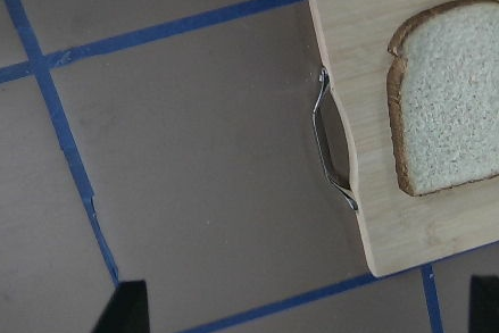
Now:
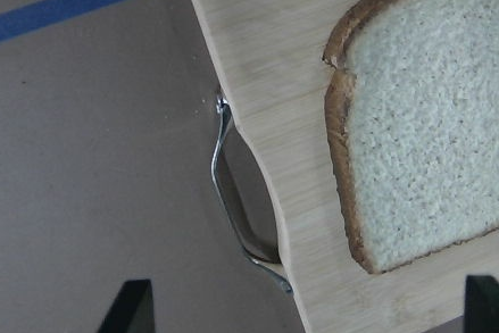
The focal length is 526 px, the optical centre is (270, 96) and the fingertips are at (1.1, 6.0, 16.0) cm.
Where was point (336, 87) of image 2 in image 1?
[395, 67]
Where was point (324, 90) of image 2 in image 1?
[387, 70]
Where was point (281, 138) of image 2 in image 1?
[358, 98]
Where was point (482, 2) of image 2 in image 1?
[487, 21]
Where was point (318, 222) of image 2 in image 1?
[378, 159]
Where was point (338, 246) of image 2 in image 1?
[390, 178]
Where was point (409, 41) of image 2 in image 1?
[441, 41]
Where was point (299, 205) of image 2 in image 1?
[366, 145]
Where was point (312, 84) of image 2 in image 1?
[380, 65]
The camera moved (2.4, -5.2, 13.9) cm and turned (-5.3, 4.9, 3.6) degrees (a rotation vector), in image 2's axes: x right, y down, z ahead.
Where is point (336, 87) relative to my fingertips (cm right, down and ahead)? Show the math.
Same point in image 1: (395, 67)
Lens distortion: small
With the camera's turn undone = (395, 67) rotated by (5.3, -4.9, -3.6) degrees = (346, 12)
Parallax in y = 12 - 87 = -75 px
Pixels from centre = 12 - 96 = -84 px
Depth = (focal length * move down - pixels from centre * move ahead) / parallax = (526 * (-5.2) - (-84) * 13.9) / (-75) = (-2735.2 - (-1167.6)) / (-75) = -1567.6 / (-75) = 20.9 cm
Right of the camera = (x - centre x) * depth / focal length = (336 - 270) * 20.9 / 526 = 2.6 cm
Down from the camera = (y - centre y) * depth / focal length = (87 - 96) * 20.9 / 526 = -0.4 cm
Offset = (right, down, depth) - fingertips = (2.6, -0.4, 20.9) - (1.1, 6.0, 16.0) = (1.5, -6.4, 4.9) cm
Between the fingers? no
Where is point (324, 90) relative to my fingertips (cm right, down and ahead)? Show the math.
Same point in image 1: (387, 70)
Lens distortion: small
With the camera's turn undone = (387, 70) rotated by (5.3, -4.9, -3.6) degrees = (338, 16)
Parallax in y = 16 - 90 = -74 px
Pixels from centre = 16 - 96 = -80 px
Depth = (focal length * move down - pixels from centre * move ahead) / parallax = (526 * (-5.2) - (-80) * 13.9) / (-74) = (-2735.2 - (-1112)) / (-74) = -1623.2 / (-74) = 21.9 cm
Right of the camera = (x - centre x) * depth / focal length = (324 - 270) * 21.9 / 526 = 2.2 cm
Down from the camera = (y - centre y) * depth / focal length = (90 - 96) * 21.9 / 526 = -0.2 cm
Offset = (right, down, depth) - fingertips = (2.2, -0.2, 21.9) - (1.1, 6.0, 16.0) = (1.1, -6.2, 5.9) cm
Between the fingers? no
